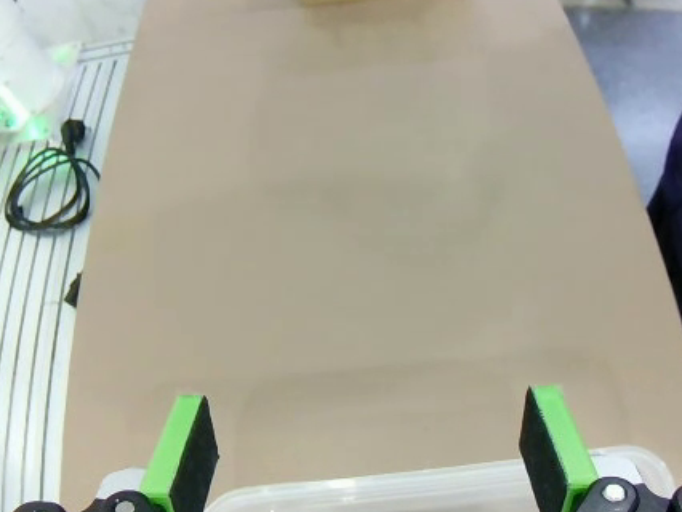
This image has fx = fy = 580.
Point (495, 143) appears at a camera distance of 61cm.
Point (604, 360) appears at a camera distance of 49cm.
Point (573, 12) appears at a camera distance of 202cm.
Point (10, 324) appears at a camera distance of 71cm.
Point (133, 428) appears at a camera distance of 50cm.
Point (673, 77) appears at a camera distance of 183cm.
